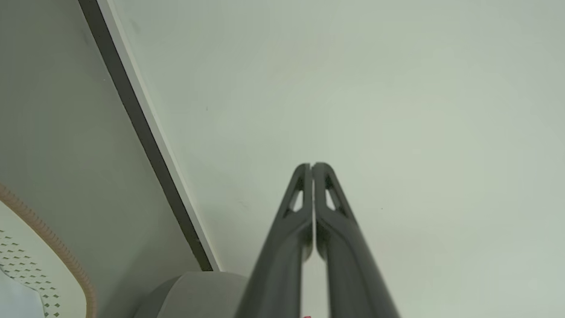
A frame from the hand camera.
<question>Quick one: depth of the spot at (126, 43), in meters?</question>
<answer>~0.636 meters.</answer>
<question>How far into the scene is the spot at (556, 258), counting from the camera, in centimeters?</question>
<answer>~80.0 centimeters.</answer>
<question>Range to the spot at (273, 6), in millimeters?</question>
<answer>~558 millimeters.</answer>
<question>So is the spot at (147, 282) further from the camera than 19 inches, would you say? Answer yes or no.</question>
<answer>Yes.</answer>
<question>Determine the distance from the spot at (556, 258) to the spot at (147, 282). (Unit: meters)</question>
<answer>~1.162 meters.</answer>
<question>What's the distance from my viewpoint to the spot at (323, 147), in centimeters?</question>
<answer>~71.5 centimeters.</answer>
